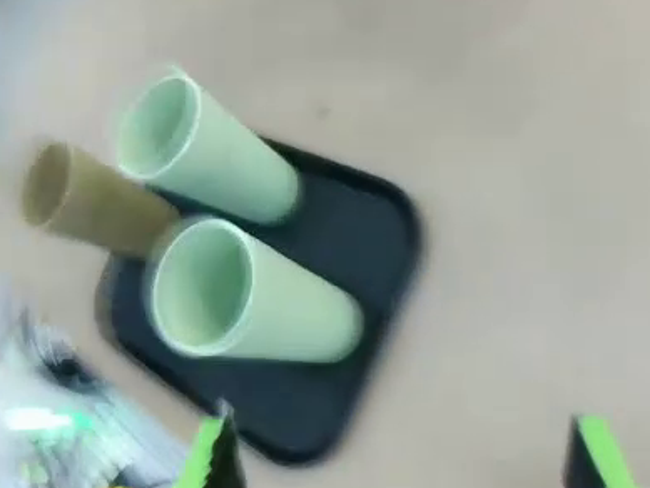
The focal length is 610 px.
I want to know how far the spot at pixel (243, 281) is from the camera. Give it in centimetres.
approximately 46.4 cm

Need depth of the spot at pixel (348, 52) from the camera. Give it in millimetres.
approximately 586 mm

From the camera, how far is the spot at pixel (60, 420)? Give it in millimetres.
approximately 834 mm

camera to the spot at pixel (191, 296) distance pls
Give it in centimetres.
approximately 43.0 cm

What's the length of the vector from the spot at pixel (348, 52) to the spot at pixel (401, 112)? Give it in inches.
approximately 3.9 in

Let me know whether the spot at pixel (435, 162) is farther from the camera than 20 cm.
yep

